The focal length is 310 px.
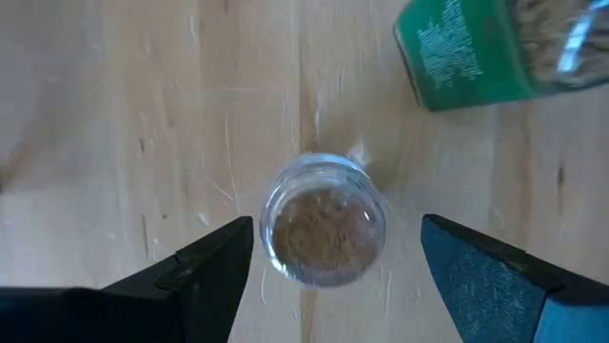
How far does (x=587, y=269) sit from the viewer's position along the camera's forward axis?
15.1cm

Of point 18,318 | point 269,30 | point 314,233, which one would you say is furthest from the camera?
point 269,30

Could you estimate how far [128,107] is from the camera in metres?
0.144

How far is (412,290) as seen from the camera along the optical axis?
0.507 feet

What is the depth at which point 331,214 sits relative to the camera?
0.313ft

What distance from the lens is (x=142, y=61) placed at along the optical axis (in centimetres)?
14.1

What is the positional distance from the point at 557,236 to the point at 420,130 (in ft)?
0.286

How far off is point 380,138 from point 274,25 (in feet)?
0.230

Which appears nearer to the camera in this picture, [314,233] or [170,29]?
[314,233]

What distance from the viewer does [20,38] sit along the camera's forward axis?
141mm

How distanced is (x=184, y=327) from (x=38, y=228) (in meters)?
0.146

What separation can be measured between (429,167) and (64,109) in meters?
0.176

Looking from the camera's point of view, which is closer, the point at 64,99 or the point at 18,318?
the point at 18,318

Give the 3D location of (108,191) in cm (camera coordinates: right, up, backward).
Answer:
(-9.7, -0.8, -15.1)

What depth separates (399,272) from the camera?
0.153m

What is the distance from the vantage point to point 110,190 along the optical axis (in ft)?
0.494

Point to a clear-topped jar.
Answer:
[324,219]

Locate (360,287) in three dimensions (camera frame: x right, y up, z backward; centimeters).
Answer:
(2.7, -5.7, -15.5)
